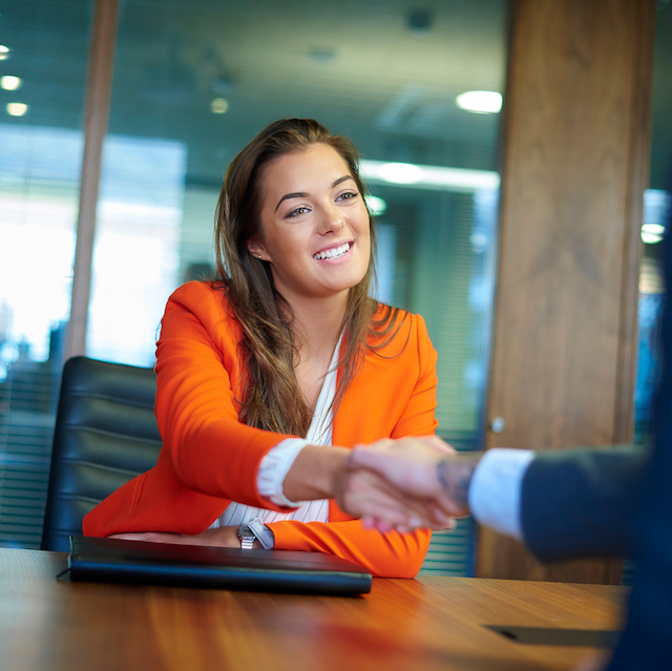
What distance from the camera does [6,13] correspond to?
2.77 metres

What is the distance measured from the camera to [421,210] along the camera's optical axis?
3010mm

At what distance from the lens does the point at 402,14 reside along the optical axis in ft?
10.0

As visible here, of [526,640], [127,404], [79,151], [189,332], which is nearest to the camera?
[526,640]

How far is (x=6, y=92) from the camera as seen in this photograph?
2.77 m

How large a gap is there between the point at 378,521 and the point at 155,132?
90.3 inches

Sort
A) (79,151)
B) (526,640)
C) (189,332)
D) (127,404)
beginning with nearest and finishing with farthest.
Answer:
(526,640), (189,332), (127,404), (79,151)

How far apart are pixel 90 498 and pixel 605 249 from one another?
2.25 metres

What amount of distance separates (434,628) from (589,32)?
2.89 metres

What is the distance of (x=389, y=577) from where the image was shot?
1.27 metres

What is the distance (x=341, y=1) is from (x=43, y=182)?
136 cm

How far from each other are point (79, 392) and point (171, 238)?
1235 millimetres

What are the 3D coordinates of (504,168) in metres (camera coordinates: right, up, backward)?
(0.67, 0.67, -3.01)

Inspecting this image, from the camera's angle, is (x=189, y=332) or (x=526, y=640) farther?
(x=189, y=332)

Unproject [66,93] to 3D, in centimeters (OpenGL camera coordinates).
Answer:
(-100, 89, -279)

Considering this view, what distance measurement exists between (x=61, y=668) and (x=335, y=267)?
113 centimetres

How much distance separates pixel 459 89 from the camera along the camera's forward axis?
10.1ft

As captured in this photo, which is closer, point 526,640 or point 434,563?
point 526,640

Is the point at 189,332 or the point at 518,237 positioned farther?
the point at 518,237

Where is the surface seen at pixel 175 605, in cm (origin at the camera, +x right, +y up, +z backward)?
(-17, -29, -82)

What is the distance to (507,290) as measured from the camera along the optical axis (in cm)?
297

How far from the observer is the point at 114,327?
2789 millimetres

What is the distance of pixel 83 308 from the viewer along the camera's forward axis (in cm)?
277
